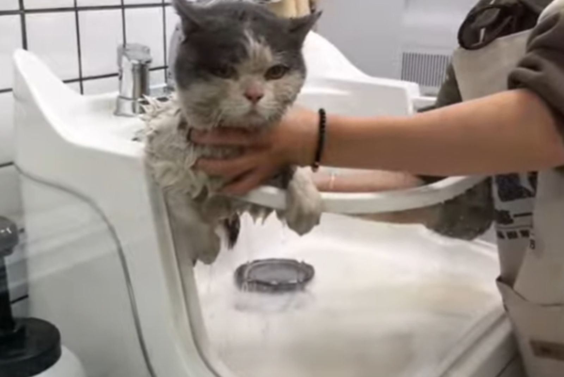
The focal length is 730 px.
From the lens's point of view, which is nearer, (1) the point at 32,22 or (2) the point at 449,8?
(1) the point at 32,22

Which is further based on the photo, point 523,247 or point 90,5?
point 90,5

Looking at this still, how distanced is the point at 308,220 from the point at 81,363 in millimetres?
345

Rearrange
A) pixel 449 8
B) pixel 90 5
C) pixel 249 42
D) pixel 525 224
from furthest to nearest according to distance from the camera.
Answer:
1. pixel 449 8
2. pixel 90 5
3. pixel 525 224
4. pixel 249 42

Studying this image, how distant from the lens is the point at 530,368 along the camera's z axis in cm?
89

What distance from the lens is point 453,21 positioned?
4.89ft

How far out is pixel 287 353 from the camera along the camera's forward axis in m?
0.83

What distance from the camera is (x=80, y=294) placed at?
850 mm

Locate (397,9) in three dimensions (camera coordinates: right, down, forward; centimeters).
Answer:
(24, -38, 154)

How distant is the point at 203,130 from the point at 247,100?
64 millimetres

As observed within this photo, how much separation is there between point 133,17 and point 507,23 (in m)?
0.56

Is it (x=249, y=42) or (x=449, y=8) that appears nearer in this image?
(x=249, y=42)

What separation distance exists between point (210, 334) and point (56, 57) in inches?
18.2

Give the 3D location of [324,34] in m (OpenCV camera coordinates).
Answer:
(0.09, -0.34, 1.61)

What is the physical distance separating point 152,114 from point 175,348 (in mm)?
242

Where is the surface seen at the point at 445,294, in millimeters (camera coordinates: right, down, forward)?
(214, 138, 954)

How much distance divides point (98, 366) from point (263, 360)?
0.20 m

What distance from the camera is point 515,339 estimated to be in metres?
0.90

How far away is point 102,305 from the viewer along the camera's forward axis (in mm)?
826

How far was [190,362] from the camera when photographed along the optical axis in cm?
74

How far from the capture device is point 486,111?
27.5 inches

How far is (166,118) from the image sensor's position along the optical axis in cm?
73

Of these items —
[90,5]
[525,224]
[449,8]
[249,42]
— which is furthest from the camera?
[449,8]
